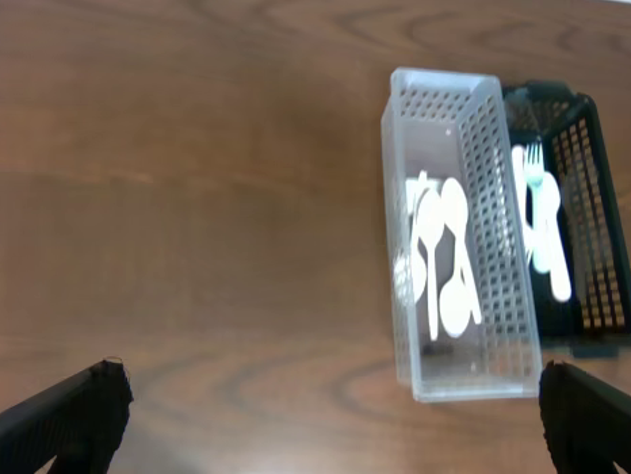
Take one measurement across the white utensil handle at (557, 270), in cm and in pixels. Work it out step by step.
Physical size ≈ 10.1 cm
Edges: (549, 218), (563, 301)
Size in the image = sqrt((563 - 549)^2 + (301 - 218)^2) = 84 px
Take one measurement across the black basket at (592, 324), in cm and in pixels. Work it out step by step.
Physical size ≈ 30.8 cm
Edges: (540, 81), (595, 356)
Size in the image = sqrt((595 - 540)^2 + (356 - 81)^2) = 280 px
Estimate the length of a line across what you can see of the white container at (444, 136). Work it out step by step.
Physical size ≈ 34.0 cm
Edges: (449, 73), (471, 399)
Size in the image = sqrt((471 - 449)^2 + (399 - 73)^2) = 327 px
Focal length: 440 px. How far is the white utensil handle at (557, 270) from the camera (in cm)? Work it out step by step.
Distance = focal length * physical size / size in the image = 440 * 10.1 / 84 = 52.9 cm
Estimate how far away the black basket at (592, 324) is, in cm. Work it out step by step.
Distance = focal length * physical size / size in the image = 440 * 30.8 / 280 = 48.4 cm
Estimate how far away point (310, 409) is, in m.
0.452
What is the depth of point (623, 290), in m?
0.460
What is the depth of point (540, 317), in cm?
51.7
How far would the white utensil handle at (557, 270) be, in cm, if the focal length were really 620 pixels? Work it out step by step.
Distance = focal length * physical size / size in the image = 620 * 10.1 / 84 = 74.5 cm
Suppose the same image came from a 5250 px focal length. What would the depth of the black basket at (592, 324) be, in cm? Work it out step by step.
Distance = focal length * physical size / size in the image = 5250 * 30.8 / 280 = 577.5 cm
